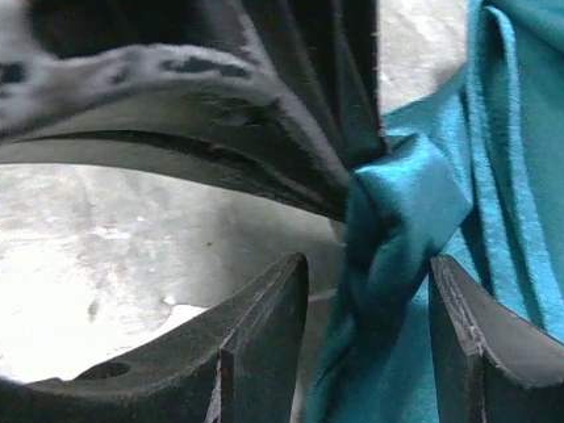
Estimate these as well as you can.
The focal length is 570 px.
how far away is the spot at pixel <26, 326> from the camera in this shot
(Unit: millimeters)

Around 166 mm.

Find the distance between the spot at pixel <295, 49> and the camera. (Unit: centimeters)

Around 10.5 cm.

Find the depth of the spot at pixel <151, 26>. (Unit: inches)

Around 2.6 in.

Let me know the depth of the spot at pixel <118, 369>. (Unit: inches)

Around 3.2 in.

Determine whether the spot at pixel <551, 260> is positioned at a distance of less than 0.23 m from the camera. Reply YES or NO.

YES.

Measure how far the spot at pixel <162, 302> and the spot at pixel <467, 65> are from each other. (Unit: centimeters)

Around 11.3 cm.

